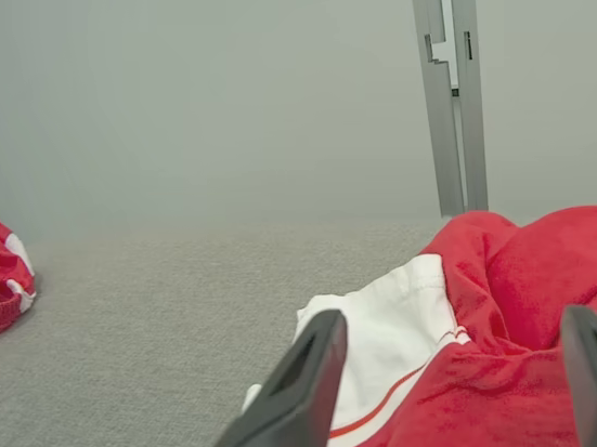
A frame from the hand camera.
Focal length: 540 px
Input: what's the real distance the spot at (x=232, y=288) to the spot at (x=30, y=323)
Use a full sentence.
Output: In the real scene, the spot at (x=232, y=288) and the spot at (x=30, y=323) are separated by 16.5 centimetres, point to point.
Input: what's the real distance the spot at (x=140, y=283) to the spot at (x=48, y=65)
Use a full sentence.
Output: In the real scene, the spot at (x=140, y=283) and the spot at (x=48, y=65) are separated by 67.7 centimetres, point to point.
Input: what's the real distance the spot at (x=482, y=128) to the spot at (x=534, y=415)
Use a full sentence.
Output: In the real scene, the spot at (x=482, y=128) and the spot at (x=534, y=415) are separated by 65.0 centimetres, point to point.
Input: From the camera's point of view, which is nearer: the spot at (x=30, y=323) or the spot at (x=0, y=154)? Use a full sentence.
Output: Checking the spot at (x=30, y=323) against the spot at (x=0, y=154), the one with less depth is the spot at (x=30, y=323).
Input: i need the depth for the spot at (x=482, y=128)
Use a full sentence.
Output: Relative to the camera, the spot at (x=482, y=128) sits at a depth of 74.8 centimetres.
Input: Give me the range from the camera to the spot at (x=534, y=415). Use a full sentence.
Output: The distance from the camera to the spot at (x=534, y=415) is 15.9 centimetres.
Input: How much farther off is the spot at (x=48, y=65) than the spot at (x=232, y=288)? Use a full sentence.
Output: Depth-wise, the spot at (x=48, y=65) exceeds the spot at (x=232, y=288) by 59.4 centimetres.
